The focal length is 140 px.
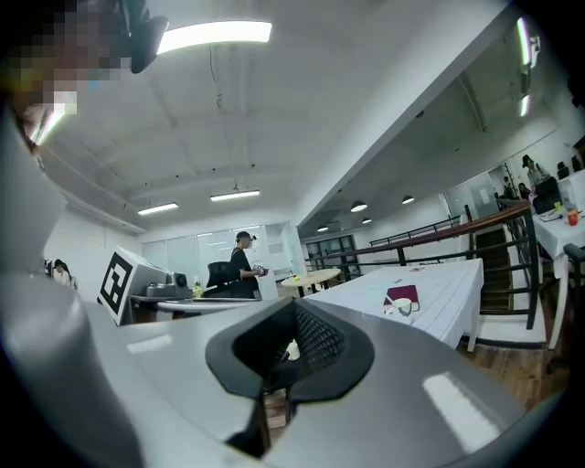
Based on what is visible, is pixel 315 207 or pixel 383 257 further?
pixel 383 257

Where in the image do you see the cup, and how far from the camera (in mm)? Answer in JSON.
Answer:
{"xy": [402, 309], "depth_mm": 376}

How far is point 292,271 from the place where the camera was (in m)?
4.753

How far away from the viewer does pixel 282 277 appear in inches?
183.23

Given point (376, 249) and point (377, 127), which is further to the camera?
point (376, 249)

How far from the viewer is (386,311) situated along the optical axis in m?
0.511

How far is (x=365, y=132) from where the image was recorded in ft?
4.581

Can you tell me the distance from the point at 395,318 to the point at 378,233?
7816mm

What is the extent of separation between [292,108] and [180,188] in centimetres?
361.6

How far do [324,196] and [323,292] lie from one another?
2.019 m

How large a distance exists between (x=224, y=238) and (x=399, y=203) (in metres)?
7.167

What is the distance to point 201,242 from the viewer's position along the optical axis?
3810mm

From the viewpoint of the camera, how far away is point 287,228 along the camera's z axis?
4.774 m

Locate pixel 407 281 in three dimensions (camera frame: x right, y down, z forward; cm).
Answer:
(77.1, 34.8, 76.2)

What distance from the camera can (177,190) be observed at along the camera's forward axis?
3265mm

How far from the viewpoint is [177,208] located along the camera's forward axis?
148.47 inches

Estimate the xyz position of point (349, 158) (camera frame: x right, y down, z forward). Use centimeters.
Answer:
(79.3, -105.2, 178.5)

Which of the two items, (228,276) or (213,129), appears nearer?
(228,276)
